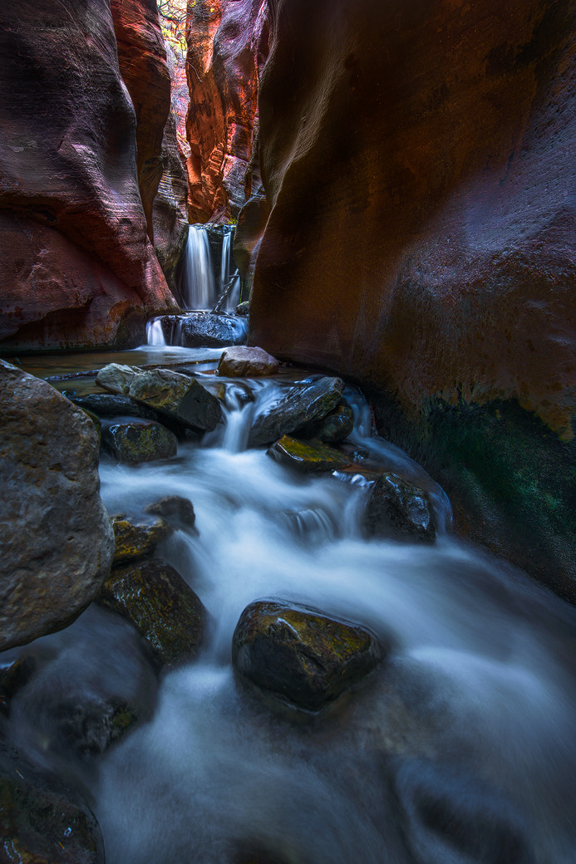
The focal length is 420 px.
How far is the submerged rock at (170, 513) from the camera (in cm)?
254.9
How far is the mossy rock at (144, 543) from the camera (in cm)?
208.2
